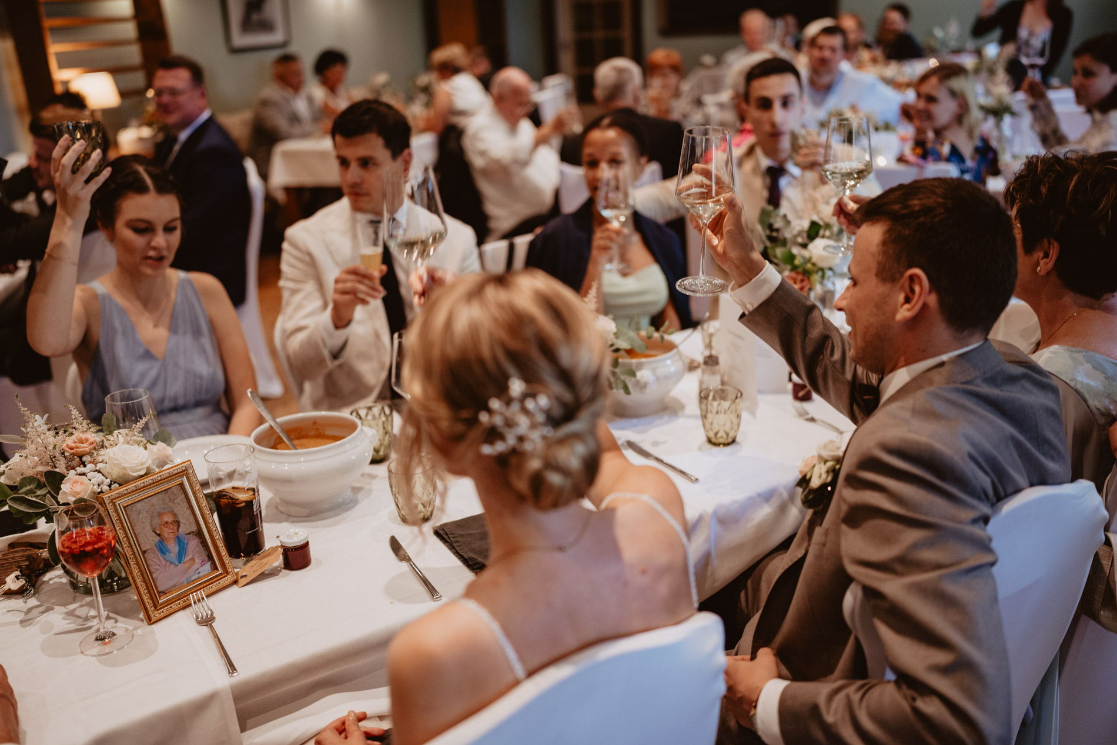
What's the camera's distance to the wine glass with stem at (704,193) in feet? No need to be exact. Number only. 5
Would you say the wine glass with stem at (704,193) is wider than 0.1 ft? yes
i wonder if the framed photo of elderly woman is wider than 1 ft no
